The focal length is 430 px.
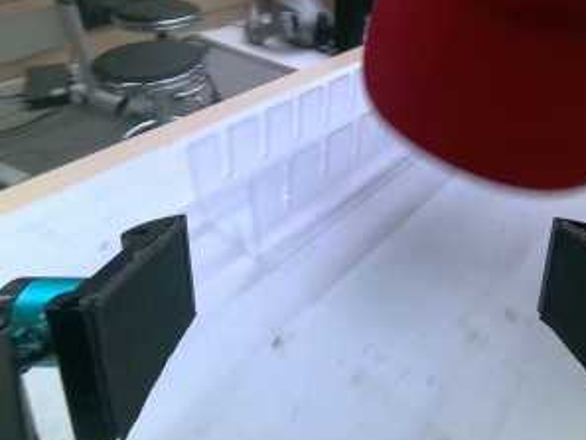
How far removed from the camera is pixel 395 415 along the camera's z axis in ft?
0.694

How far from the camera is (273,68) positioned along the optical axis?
2.257m

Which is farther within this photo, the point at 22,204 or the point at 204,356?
the point at 22,204

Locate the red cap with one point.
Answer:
(537, 77)

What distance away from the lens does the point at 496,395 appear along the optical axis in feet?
0.712

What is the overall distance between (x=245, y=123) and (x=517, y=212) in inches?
8.98

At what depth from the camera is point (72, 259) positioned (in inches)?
12.02

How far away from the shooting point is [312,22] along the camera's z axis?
2303 millimetres

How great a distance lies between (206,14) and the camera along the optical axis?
2.726m

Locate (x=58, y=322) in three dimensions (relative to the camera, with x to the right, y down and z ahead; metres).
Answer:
(-0.034, 0.015, 0.064)

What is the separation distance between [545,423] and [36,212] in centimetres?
37.3

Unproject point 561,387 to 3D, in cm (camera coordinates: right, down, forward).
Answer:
(14.4, 9.0, 21.9)

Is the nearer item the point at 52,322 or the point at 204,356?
the point at 52,322

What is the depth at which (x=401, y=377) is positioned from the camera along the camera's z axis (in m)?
0.228

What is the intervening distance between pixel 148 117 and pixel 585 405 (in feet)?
5.501

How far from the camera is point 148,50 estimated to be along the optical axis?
1.297 m

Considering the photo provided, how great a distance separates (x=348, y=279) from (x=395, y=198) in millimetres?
102

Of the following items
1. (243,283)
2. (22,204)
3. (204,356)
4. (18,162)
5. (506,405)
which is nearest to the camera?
(506,405)
